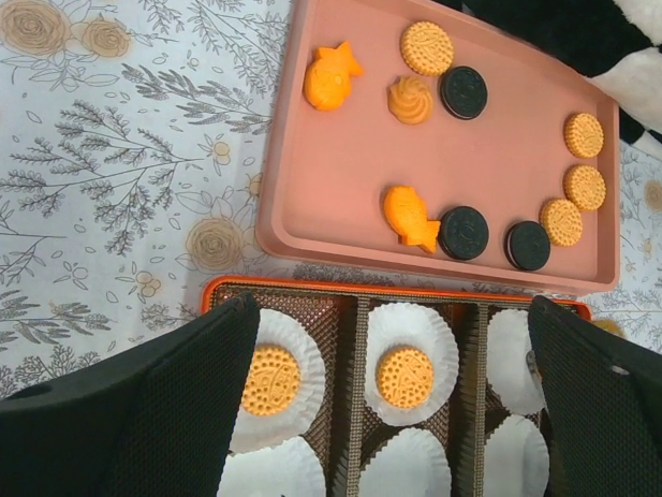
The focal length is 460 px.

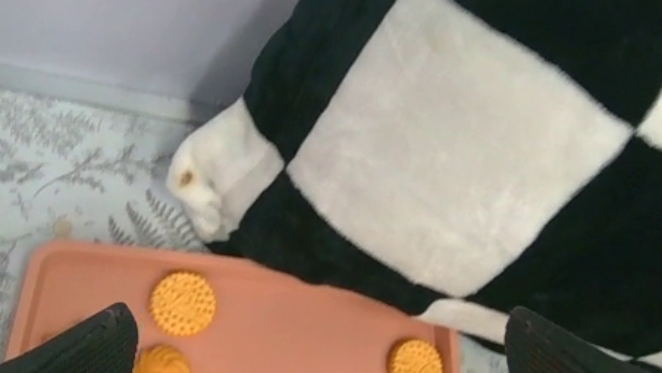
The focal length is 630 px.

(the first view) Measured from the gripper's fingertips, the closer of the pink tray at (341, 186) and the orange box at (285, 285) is the orange box.
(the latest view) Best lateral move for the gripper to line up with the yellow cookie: left.
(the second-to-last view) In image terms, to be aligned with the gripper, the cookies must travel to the left.
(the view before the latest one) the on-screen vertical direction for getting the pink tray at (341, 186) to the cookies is up
